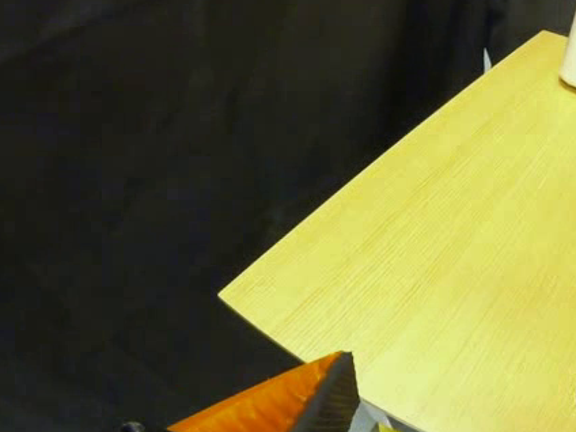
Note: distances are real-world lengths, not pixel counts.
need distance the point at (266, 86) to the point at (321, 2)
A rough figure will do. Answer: 14 centimeters.
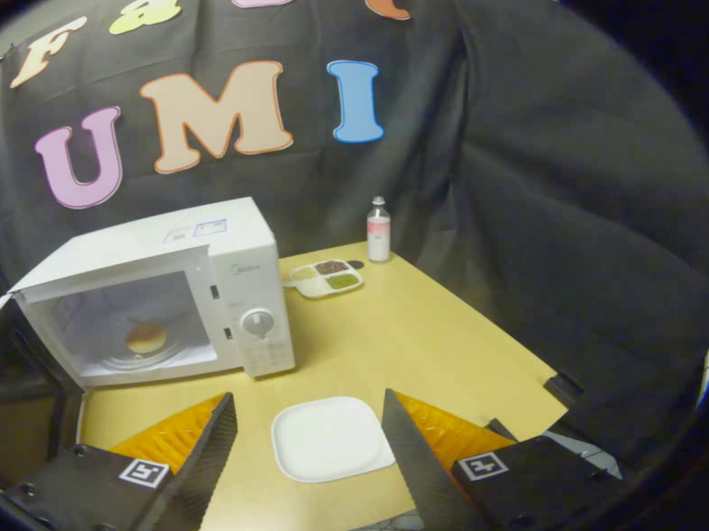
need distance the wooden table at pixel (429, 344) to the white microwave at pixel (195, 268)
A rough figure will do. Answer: 40 centimeters.
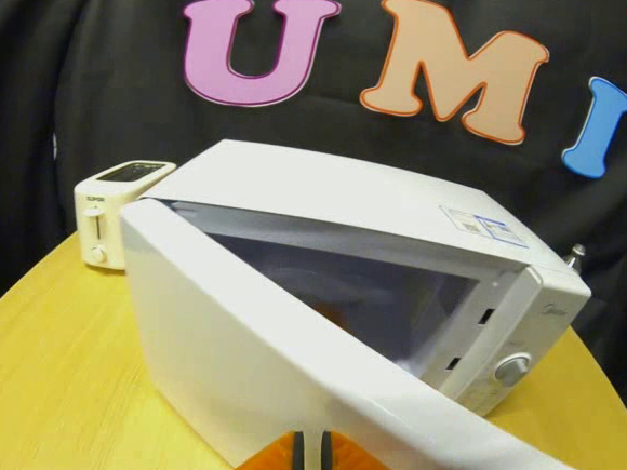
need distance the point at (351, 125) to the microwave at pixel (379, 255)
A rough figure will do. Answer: 50 centimeters.
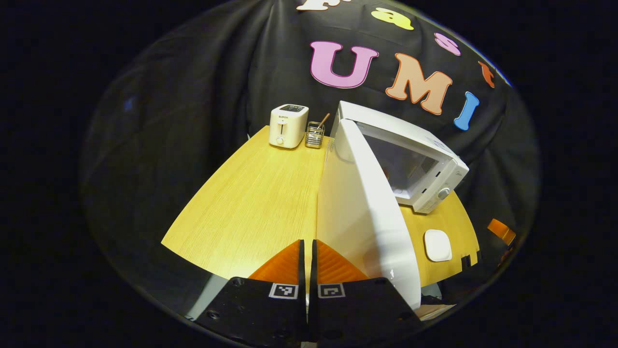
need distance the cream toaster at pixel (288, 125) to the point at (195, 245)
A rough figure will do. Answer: 55 centimeters.
